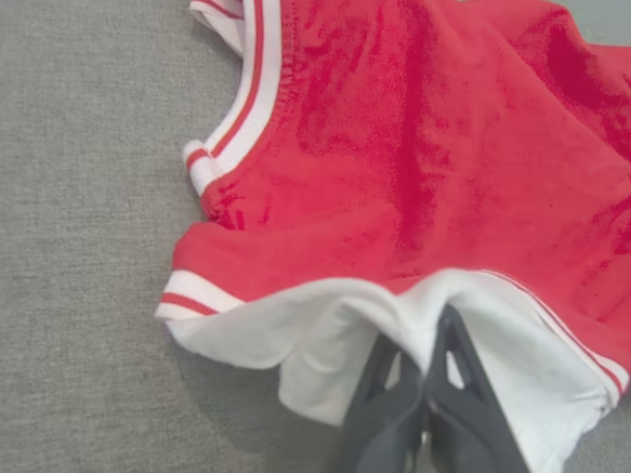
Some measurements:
Depth comparison of the surface at (173, 396) and the surface at (405, 163): the farther is the surface at (405, 163).
In this image, the depth of the surface at (65, 154) is roughly 22 cm.
Looking through the camera, the surface at (537, 119) is about 23 cm away.
The z-distance from the camera to the surface at (354, 71) is 23 cm.
The estimated depth of the surface at (261, 30) from the camera is 23 cm.
The surface at (405, 163) and the surface at (293, 114) sit about 5 cm from each other.
